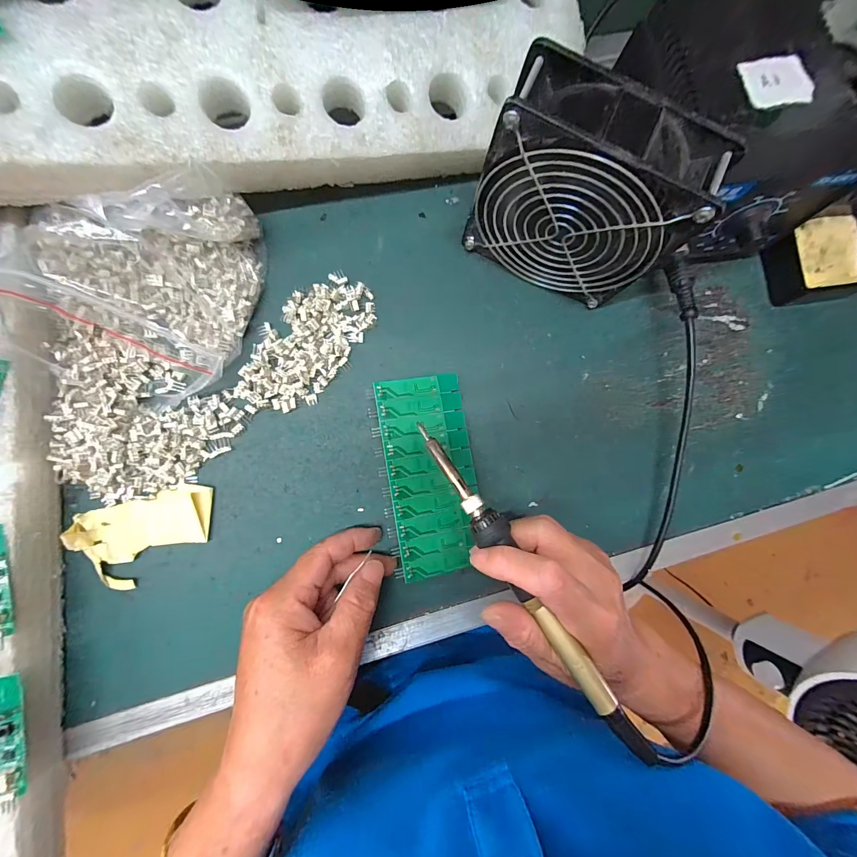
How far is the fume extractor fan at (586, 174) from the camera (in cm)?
23.3
